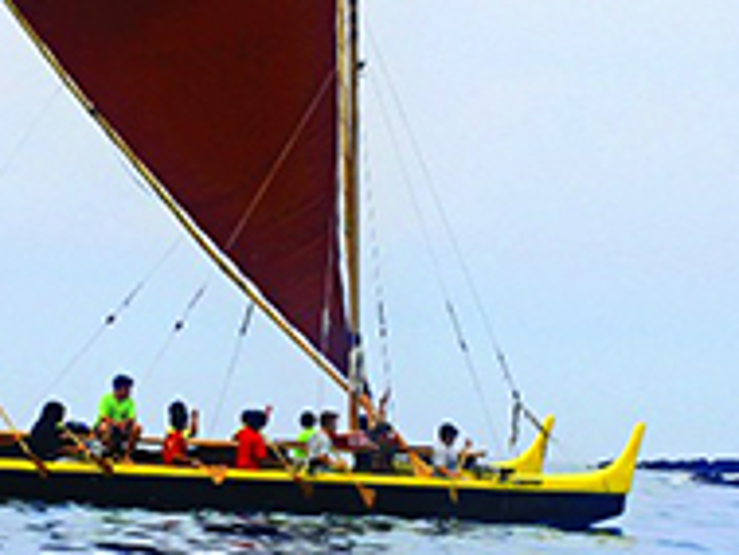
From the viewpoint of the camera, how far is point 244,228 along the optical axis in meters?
37.4

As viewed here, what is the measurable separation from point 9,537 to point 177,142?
13.1m

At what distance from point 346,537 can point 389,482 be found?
4.01 m

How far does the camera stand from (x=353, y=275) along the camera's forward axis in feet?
123

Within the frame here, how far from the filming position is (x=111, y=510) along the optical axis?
3233 cm

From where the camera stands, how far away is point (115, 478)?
32598 mm

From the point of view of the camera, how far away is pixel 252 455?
33391 millimetres

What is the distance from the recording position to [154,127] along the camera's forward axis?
37.6 metres

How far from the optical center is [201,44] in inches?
1497

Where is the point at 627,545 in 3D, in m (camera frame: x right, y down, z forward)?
(3.76, 3.92, 33.49)

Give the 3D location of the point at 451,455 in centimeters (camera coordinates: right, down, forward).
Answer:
(125, 273, 3503)

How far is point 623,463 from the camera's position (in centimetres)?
3559

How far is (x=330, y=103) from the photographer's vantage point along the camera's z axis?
1498 inches

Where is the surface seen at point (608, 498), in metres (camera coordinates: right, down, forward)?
(3.64, 3.39, 35.13)
